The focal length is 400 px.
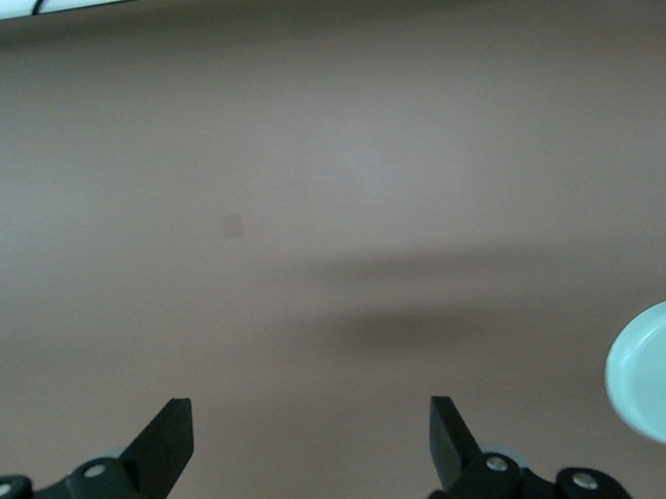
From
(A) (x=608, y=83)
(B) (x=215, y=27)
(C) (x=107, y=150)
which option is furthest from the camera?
(C) (x=107, y=150)

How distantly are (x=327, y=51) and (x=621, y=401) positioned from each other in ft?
1.747

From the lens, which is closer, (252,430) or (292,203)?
(292,203)

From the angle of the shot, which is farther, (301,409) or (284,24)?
(301,409)

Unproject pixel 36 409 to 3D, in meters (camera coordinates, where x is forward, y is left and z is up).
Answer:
(0.573, 0.429, -0.223)

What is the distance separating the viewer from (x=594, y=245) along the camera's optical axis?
45.5 centimetres

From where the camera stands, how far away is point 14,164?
53.3 cm

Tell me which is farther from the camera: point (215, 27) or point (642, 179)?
point (215, 27)

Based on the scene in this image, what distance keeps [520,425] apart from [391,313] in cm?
21.0

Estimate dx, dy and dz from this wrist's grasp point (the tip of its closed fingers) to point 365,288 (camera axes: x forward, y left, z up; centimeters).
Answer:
(33.0, -4.6, 2.0)

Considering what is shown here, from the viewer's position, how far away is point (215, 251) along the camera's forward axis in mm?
512

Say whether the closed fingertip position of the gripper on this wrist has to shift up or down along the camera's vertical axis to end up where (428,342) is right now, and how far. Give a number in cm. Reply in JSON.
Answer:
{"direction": "down", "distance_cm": 4.6}

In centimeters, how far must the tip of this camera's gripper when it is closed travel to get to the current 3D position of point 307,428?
39.8

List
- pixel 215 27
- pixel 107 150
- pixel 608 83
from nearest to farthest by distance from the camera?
1. pixel 608 83
2. pixel 215 27
3. pixel 107 150

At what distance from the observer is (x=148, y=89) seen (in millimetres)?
499

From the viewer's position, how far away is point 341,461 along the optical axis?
1.720ft

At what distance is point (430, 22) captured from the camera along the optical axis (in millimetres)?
449

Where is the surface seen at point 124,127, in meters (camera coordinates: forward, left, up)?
(0.508, 0.269, 0.161)

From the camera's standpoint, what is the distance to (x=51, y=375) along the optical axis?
1.849 feet

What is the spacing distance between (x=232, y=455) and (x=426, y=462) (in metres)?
0.257

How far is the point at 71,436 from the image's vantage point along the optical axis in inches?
22.51

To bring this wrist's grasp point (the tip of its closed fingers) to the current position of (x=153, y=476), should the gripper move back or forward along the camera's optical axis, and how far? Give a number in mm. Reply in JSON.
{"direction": "back", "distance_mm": 45}

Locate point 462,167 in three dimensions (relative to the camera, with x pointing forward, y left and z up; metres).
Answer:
(0.463, -0.145, 0.099)

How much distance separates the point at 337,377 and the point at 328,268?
141mm

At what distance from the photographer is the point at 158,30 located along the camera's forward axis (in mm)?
488

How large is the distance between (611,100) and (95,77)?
61.1cm

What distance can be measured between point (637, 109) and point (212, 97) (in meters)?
0.482
